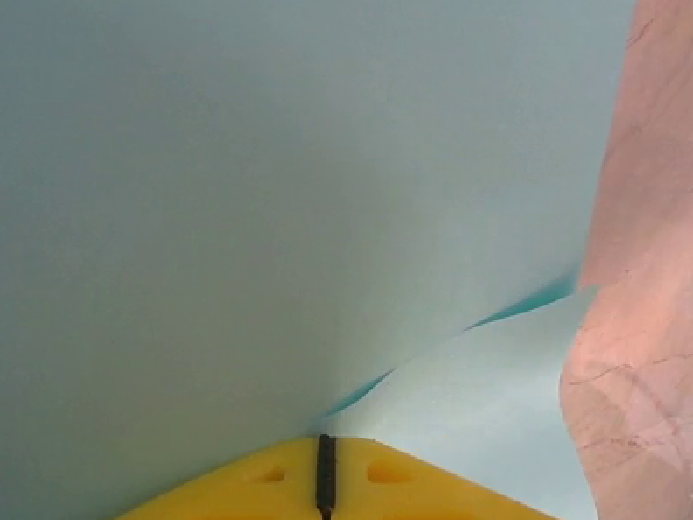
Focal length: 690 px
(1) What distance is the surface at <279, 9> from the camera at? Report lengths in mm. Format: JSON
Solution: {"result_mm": 59}
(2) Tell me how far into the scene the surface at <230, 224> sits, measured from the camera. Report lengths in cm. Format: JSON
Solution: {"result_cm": 6.7}
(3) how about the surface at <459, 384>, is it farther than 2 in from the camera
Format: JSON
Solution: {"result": true}
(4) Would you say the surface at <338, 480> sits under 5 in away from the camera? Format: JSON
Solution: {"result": true}
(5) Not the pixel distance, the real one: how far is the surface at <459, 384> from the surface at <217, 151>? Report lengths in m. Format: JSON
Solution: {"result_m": 0.064}
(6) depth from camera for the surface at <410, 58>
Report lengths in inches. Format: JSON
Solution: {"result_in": 2.9}
